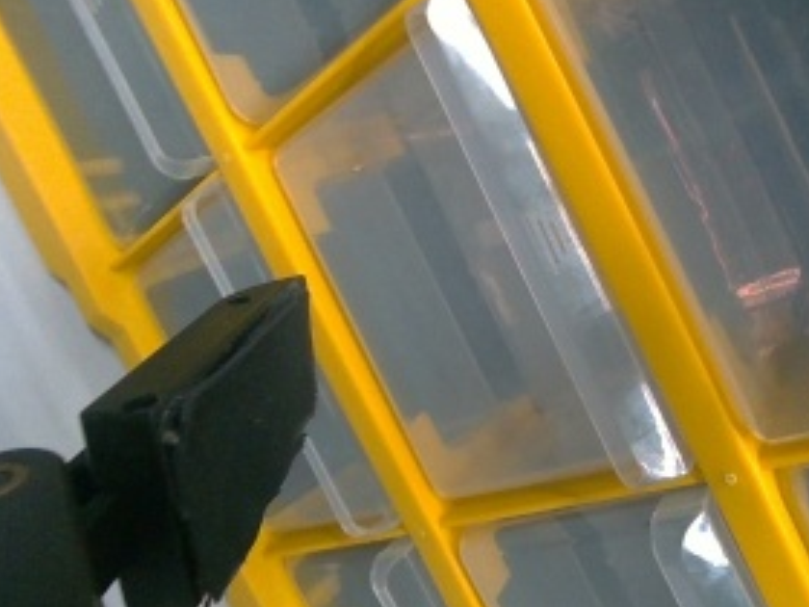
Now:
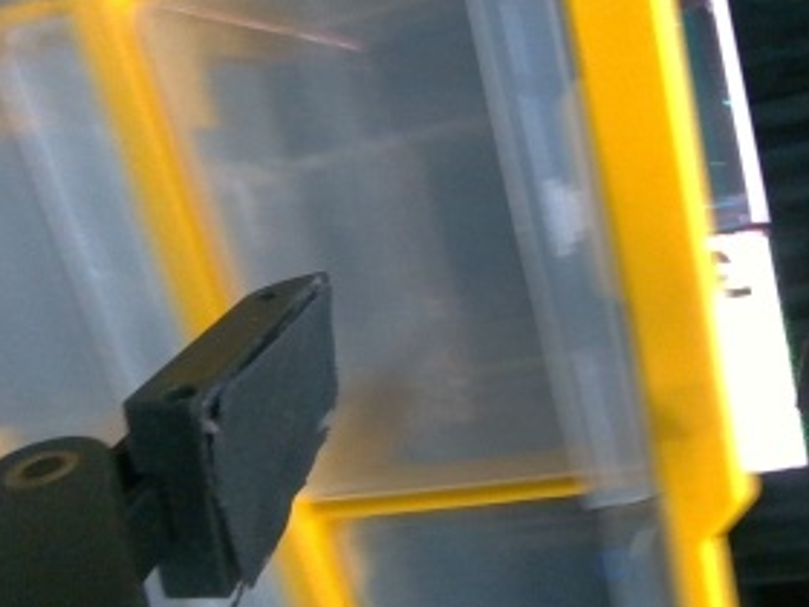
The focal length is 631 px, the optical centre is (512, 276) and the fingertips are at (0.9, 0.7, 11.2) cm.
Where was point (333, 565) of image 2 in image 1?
[795, 520]
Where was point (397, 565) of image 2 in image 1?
out of view
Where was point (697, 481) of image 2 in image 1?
out of view
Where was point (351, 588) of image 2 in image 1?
out of view
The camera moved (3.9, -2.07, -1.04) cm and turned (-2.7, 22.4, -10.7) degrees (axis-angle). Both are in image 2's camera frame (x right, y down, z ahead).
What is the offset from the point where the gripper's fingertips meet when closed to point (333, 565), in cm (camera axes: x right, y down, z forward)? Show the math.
Same point in image 1: (795, 520)
Lens distortion: small
Corrected for the turn = (795, 520) rotated by (2.7, -22.4, 10.7) degrees = (489, 491)
Parallax in x = 489 − 333 = 156 px
Pixels from centre = 489 − 512 = -23 px
Depth = (focal length × move right − pixels from centre × move ahead) / parallax = (631 × 3.9 − (-23) × (-1.04)) / 156 = (2460.9 − 23.92) / 156 = 2436.98 / 156 = 15.6 cm
Right of the camera = (x − centre x) × depth / focal length = (333 − 512) × 15.6 / 631 = -4.4 cm
Down from the camera = (y − centre y) × depth / focal length = (565 − 276) × 15.6 / 631 = 7.1 cm
Offset = (right, down, depth) − fingertips = (-4.4, 7.1, 15.6) − (0.9, 0.7, 11.2) = (-5.3, 6.4, 4.4) cm
Between the fingers? no
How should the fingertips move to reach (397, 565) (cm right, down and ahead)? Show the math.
Same point in image 1: out of view, so can't triangulate
Depth ≈ 15.0 cm
Right of the camera = (x − centre x) × depth / focal length = (397 − 512) × 15.0 / 631 = -2.7 cm
Down from the camera = (y − centre y) × depth / focal length = (565 − 276) × 15.0 / 631 = 6.9 cm
Offset = (right, down, depth) − fingertips = (-2.7, 6.9, 15.0) − (0.9, 0.7, 11.2) = (-3.6, 6.2, 3.8) cm
Between the fingers? no
